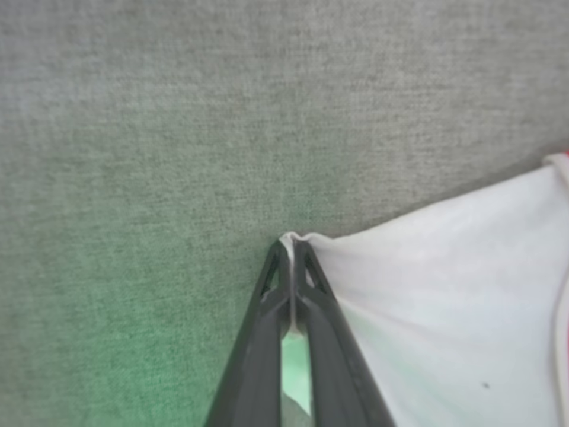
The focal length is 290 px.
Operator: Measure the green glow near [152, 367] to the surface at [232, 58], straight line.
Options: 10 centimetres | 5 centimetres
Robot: 10 centimetres
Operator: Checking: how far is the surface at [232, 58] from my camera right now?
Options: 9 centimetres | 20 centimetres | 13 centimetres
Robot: 9 centimetres
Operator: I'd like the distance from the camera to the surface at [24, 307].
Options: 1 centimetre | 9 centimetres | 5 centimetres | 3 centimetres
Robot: 9 centimetres
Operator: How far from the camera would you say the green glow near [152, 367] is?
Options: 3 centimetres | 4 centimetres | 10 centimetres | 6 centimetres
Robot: 10 centimetres
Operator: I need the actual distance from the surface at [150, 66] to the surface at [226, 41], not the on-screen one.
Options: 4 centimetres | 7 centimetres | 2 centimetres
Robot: 2 centimetres
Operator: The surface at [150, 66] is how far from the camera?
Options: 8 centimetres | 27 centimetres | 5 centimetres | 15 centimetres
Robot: 8 centimetres
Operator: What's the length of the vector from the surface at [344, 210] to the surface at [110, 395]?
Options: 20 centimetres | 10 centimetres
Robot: 10 centimetres
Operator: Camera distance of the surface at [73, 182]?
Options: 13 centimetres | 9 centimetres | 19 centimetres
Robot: 9 centimetres
